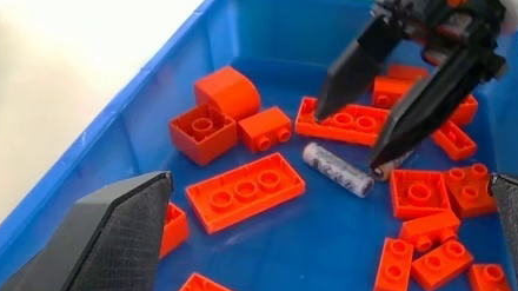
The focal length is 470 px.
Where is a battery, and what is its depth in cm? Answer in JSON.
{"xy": [321, 159], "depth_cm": 27.7}
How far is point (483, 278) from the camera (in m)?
0.220
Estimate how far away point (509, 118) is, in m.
0.290
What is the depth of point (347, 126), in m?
0.300
